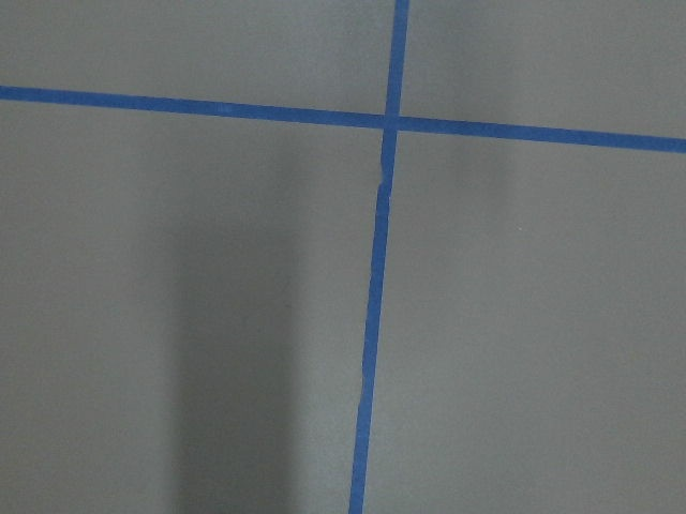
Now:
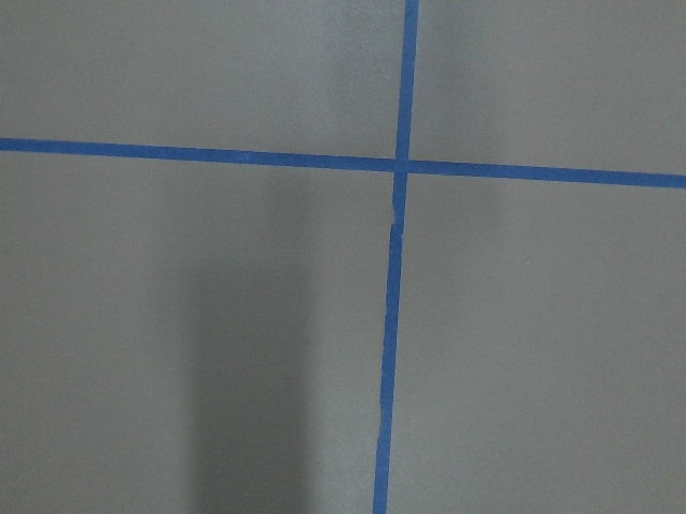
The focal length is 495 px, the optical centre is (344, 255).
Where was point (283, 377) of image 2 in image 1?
[263, 341]
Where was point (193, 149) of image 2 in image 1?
[171, 99]
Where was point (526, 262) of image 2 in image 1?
[519, 228]
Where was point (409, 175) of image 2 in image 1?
[399, 132]
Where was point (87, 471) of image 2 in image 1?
[62, 431]
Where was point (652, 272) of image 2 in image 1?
[649, 241]
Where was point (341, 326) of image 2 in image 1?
[324, 289]
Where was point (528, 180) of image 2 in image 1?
[525, 141]
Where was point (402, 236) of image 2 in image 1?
[390, 197]
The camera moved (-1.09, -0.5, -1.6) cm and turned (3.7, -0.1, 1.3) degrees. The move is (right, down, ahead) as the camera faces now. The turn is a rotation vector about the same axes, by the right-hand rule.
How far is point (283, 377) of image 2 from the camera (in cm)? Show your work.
In image 1: (263, 341)
Lens distortion: small
Without the rotation = (263, 341) rotated by (-3.7, 0.1, -1.3) degrees = (265, 376)
Disparity in x = 265 - 283 = -18 px
Pixels from centre = 265 - 344 = -79 px
Depth = (focal length * move right - pixels from centre * move ahead) / disparity = (495 * (-1.09) - (-79) * (-1.6)) / (-18) = (-539.55 - 126.4) / (-18) = -665.95 / (-18) = 37.0 cm
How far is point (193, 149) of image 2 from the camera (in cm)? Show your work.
In image 1: (171, 99)
Lens distortion: small
Without the rotation = (171, 99) rotated by (-3.7, 0.1, -1.3) degrees = (172, 137)
Disparity in x = 172 - 193 = -21 px
Pixels from centre = 172 - 344 = -172 px
Depth = (focal length * move right - pixels from centre * move ahead) / disparity = (495 * (-1.09) - (-172) * (-1.6)) / (-21) = (-539.55 - 275.2) / (-21) = -814.75 / (-21) = 38.8 cm
